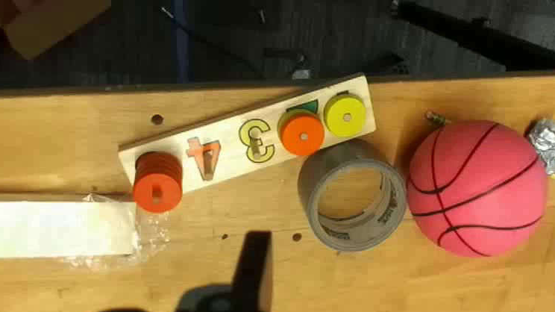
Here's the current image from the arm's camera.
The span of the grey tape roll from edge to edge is 9.2 centimeters.
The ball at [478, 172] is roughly 11.5 centimeters across.
